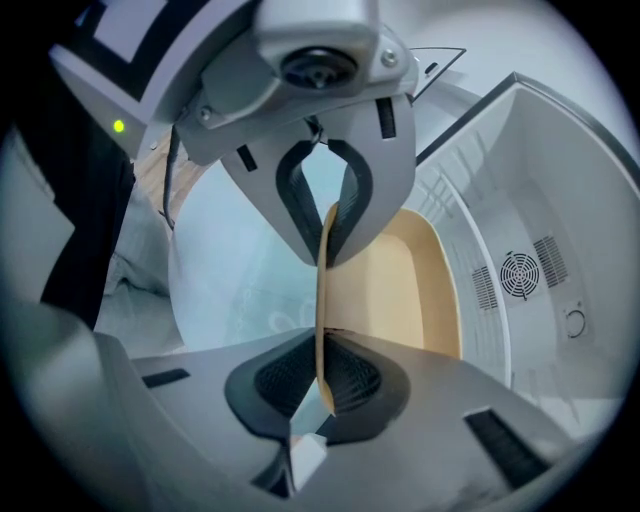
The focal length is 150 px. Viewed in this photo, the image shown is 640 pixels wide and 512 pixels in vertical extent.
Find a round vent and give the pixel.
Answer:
(520,272)

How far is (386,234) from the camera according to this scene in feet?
0.564

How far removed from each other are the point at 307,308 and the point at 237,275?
14.1 centimetres

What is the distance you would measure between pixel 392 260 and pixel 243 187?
0.160 metres

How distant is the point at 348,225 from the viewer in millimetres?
103

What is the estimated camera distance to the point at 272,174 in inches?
3.06

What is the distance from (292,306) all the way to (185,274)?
0.198 metres

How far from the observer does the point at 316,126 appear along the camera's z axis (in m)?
0.066

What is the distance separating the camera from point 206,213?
0.256m

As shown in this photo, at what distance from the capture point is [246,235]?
0.278 m

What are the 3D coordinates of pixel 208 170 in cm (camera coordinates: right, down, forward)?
(-26.9, -20.0, 28.8)

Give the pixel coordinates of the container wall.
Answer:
[326, 300]

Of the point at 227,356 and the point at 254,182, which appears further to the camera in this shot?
the point at 254,182

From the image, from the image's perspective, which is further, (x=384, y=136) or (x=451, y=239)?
(x=451, y=239)

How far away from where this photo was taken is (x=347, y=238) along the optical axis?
0.108 metres

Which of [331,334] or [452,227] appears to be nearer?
[331,334]

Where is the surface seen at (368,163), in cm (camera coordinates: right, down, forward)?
(2.6, -4.8, 7.1)

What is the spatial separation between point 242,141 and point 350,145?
55 mm

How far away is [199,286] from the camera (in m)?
0.210
